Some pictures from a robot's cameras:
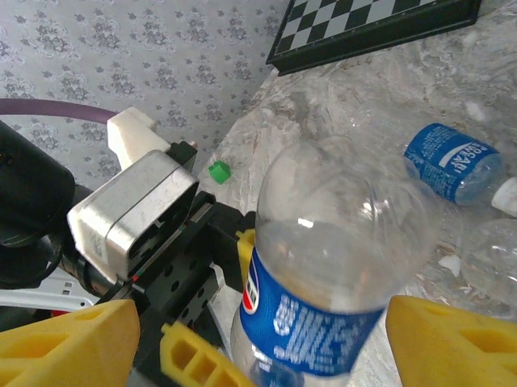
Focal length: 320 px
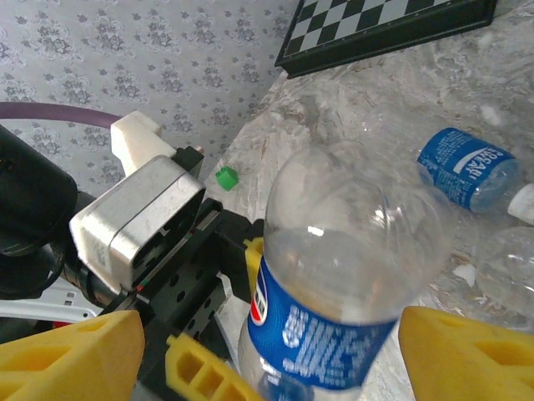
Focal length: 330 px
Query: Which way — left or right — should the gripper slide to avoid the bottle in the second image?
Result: left
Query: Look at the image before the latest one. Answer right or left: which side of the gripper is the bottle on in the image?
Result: right
